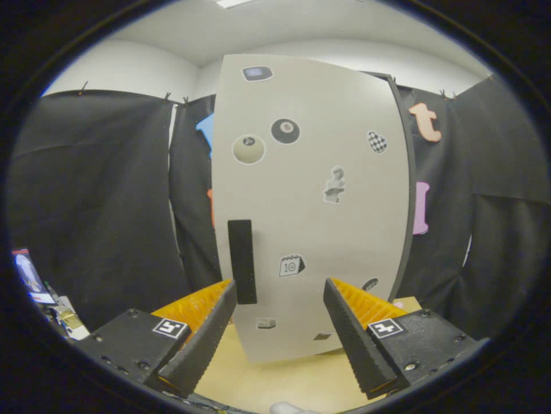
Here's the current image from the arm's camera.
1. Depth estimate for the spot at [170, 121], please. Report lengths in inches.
approx. 36.3in
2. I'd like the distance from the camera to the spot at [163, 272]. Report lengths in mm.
approx. 902mm
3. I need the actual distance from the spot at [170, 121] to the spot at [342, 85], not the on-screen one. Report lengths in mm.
approx. 1099mm
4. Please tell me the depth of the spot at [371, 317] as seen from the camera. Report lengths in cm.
approx. 8.0cm
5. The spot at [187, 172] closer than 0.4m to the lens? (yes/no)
no
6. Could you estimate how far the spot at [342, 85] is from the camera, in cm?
approx. 27.0cm
